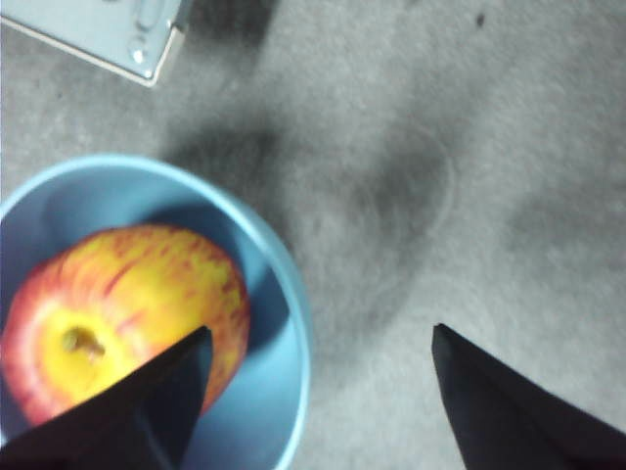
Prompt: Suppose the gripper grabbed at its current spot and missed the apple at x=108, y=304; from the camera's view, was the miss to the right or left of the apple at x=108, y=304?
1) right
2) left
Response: 1

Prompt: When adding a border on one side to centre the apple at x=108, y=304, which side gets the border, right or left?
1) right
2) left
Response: 2

